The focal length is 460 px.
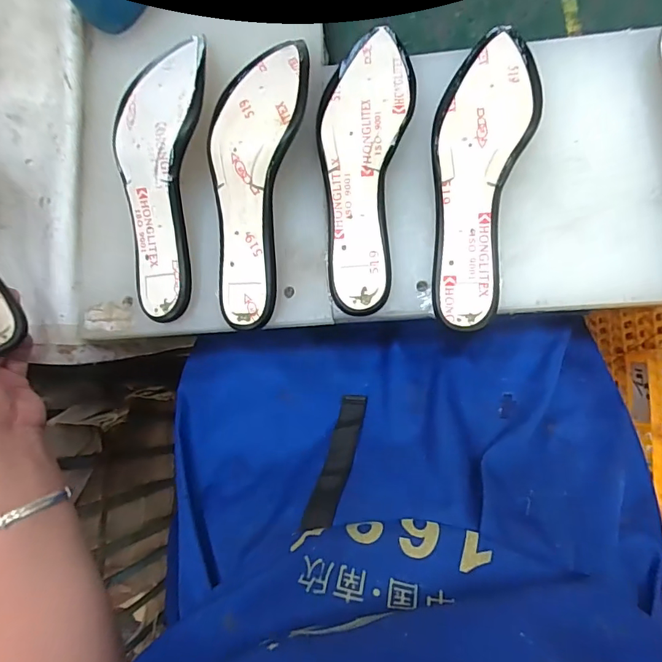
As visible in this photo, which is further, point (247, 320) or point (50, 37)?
point (50, 37)

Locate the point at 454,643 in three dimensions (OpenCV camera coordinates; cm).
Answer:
(5.0, 12.8, 18.8)

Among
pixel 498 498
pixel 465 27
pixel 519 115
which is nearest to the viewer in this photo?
pixel 498 498

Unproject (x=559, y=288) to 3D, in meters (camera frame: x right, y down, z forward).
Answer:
(0.194, -0.036, 0.391)

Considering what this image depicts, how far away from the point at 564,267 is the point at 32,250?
19.48 inches

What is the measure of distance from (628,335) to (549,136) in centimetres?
39.3

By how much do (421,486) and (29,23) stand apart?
1.979 ft

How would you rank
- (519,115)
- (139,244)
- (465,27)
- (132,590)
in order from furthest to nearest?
1. (132,590)
2. (465,27)
3. (139,244)
4. (519,115)

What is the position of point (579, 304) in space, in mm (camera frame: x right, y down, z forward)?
(209, -22, 388)

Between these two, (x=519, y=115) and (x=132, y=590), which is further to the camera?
(x=132, y=590)

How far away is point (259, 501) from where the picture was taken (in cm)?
38.9

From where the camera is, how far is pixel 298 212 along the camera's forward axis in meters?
0.407

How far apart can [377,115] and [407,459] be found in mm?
290

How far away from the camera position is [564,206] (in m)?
0.398

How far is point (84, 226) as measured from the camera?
0.444 m

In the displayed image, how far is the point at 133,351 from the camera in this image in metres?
0.528

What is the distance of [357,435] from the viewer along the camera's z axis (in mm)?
422

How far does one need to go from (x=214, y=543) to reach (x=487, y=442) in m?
0.236

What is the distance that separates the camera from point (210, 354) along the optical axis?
0.495m

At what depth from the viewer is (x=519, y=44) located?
1.345 feet

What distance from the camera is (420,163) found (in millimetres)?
399

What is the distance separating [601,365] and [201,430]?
1.375 ft

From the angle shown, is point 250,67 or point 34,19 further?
point 34,19
